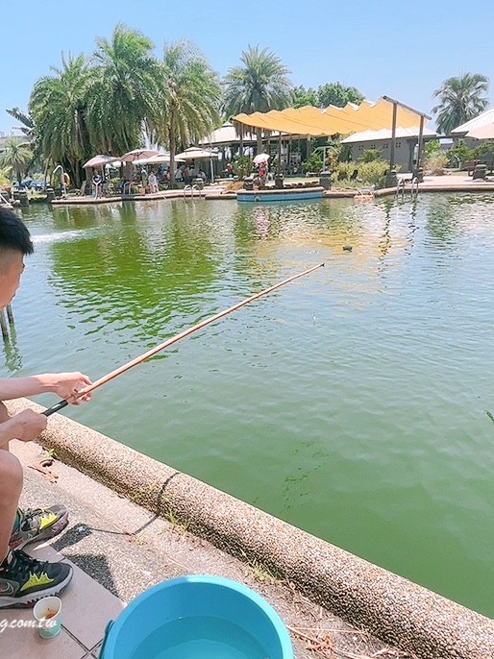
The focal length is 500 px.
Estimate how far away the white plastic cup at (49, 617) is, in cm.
168.0
